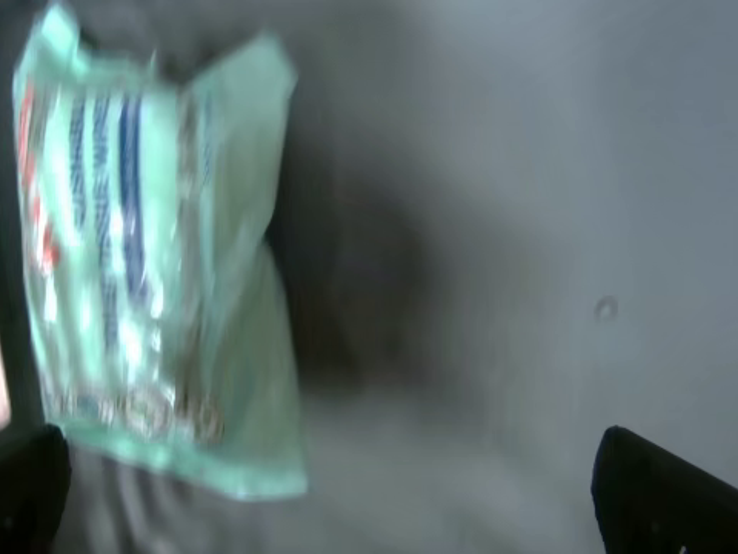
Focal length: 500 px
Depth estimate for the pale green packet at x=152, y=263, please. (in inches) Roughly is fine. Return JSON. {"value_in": 4}
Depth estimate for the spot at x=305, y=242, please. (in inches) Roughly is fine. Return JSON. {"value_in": 6}
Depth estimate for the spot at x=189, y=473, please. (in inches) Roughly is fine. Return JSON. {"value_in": 5}
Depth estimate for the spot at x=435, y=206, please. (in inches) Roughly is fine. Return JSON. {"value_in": 6}
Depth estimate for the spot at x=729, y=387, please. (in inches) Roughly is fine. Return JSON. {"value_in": 7}
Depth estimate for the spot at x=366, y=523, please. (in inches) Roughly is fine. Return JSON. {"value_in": 6}
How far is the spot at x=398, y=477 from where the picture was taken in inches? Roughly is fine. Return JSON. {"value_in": 6}
